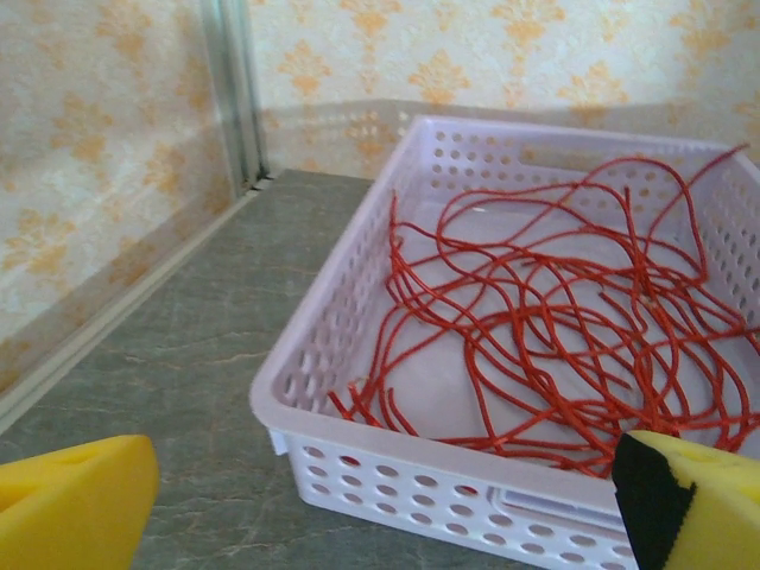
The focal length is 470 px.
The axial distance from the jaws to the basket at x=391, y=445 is 5 centimeters.
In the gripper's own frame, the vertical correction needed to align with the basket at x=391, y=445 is 4 centimeters down.
